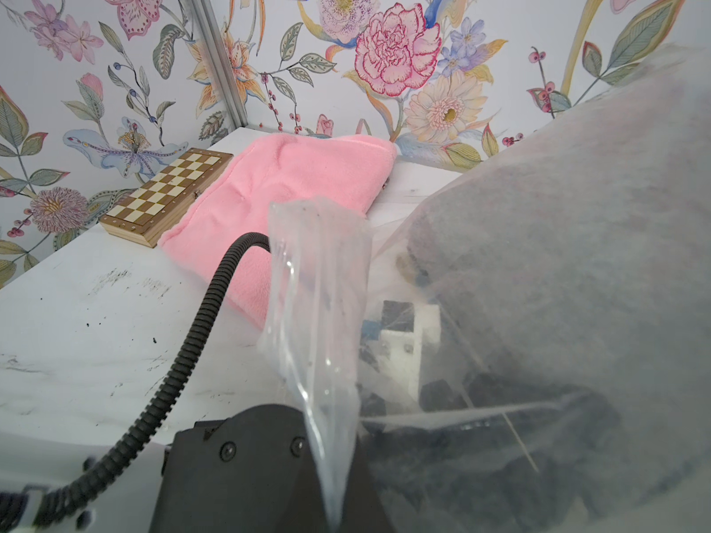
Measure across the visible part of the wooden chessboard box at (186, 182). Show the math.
Real span ≈ 24.3 cm
Edges: (121, 237), (224, 152)
Span in the image = sqrt((224 - 121)^2 + (237 - 152)^2) = 134 px
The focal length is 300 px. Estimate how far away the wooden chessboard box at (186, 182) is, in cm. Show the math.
Depth = focal length * real span / span in the image = 300 * 24.3 / 134 = 54.4 cm
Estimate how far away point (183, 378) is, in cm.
11.9
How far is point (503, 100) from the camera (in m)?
0.473
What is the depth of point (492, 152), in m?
0.523
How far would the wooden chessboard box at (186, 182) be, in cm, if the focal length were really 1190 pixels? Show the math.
Depth = focal length * real span / span in the image = 1190 * 24.3 / 134 = 215.8 cm
